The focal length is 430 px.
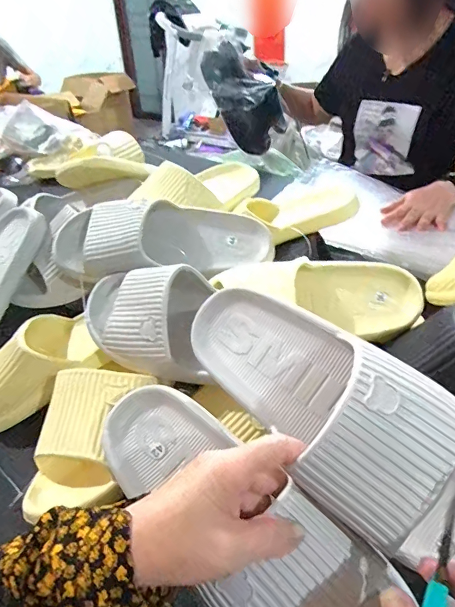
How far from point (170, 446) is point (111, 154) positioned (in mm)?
454

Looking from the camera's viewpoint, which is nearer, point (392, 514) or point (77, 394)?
point (392, 514)

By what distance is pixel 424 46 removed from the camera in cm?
99.2

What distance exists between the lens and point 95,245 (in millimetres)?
496

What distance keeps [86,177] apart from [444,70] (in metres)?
0.880

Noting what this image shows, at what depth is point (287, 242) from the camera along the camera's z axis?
0.608 metres

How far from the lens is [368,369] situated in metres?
0.267

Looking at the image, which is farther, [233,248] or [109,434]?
[233,248]

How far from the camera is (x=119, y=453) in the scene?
0.354 meters

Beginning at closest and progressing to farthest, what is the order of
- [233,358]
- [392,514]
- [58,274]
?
[392,514] < [233,358] < [58,274]

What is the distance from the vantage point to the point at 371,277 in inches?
18.40

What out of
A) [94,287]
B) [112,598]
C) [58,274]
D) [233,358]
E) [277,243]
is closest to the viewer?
[112,598]

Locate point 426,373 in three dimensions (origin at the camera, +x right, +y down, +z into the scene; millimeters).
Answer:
(180, 63, 386)

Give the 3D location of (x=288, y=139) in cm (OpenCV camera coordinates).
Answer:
(33.5, -90.0, 241.3)

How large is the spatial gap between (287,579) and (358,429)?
0.344 ft

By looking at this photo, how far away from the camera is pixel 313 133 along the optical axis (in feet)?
8.013

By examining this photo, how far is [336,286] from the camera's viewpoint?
0.465 meters

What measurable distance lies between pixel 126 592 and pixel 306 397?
0.169m

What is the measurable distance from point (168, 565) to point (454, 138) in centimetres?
116.8

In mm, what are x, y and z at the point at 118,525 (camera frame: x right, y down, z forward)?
(-60, 123, 233)

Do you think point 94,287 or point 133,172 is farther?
point 133,172

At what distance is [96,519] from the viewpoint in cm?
25.2

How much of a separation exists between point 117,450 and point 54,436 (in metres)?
0.080
